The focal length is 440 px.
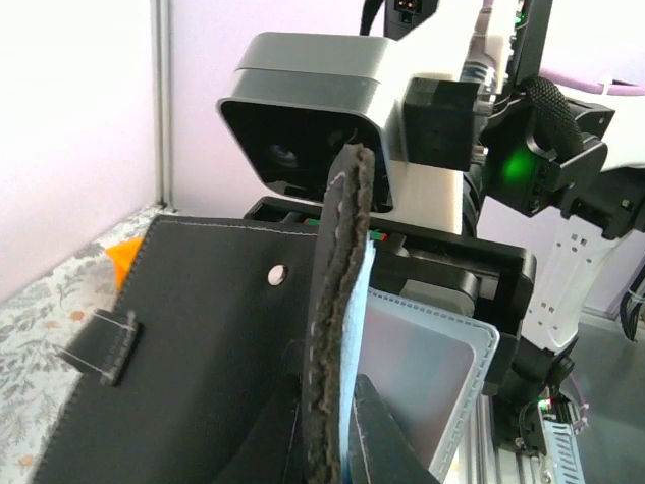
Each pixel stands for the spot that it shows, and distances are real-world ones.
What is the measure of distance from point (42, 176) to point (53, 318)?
22.1 cm

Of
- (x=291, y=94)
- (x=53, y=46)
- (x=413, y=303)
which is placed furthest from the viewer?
(x=53, y=46)

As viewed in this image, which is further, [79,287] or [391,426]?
[79,287]

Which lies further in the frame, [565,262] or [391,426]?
[565,262]

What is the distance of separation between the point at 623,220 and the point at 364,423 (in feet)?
1.492

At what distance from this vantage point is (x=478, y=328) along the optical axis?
0.116 m

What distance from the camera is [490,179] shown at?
23.9 cm

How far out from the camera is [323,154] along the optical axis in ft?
0.363

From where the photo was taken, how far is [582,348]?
80.1cm

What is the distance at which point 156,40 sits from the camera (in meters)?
0.847

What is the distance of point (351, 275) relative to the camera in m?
0.070

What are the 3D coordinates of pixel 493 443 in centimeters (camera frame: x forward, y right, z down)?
(60.0, 23.4, 27.5)

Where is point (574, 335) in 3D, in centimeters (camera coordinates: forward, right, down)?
(55.9, 32.0, 11.9)

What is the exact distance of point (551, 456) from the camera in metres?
0.594

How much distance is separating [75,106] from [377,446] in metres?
0.800

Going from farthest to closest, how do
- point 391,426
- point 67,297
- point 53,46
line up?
point 67,297
point 53,46
point 391,426

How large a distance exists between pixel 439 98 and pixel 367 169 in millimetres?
38

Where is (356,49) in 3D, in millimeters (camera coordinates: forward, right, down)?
(98, 8, -43)

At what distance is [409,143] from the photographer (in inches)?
4.44

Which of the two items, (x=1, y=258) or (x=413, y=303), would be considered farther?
(x=1, y=258)

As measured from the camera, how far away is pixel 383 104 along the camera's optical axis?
9.3 cm

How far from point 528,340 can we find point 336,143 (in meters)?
0.567
